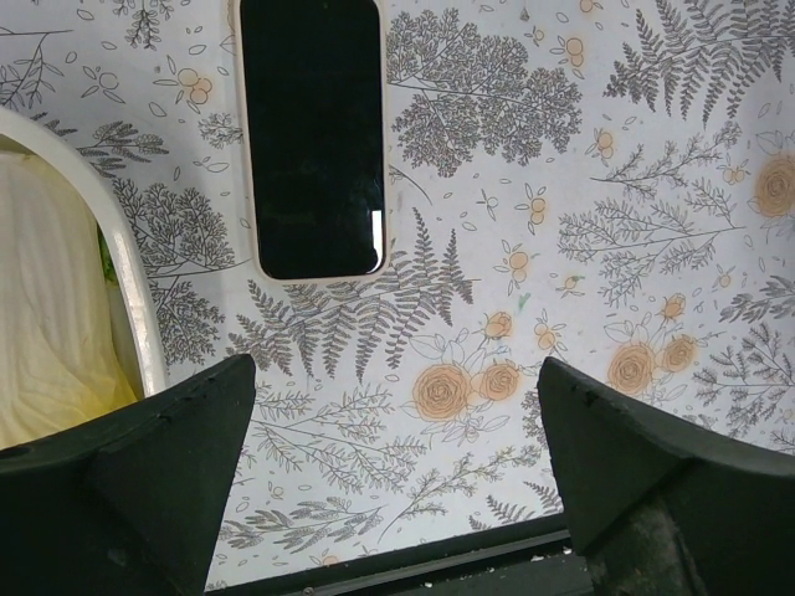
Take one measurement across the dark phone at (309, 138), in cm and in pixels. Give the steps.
True size ≈ 7.0 cm
Edge pixels: (247, 140), (381, 137)
Apparent size = sqrt((381 - 247)^2 + (140 - 137)^2) = 134 px
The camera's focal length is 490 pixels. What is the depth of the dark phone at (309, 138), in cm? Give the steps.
Depth = focal length * true size / apparent size = 490 * 7.0 / 134 = 25.6 cm
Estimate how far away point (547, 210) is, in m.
0.309
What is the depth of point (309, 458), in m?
0.305
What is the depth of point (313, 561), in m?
0.322
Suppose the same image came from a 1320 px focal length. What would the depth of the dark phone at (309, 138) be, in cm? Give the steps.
Depth = focal length * true size / apparent size = 1320 * 7.0 / 134 = 69.0 cm
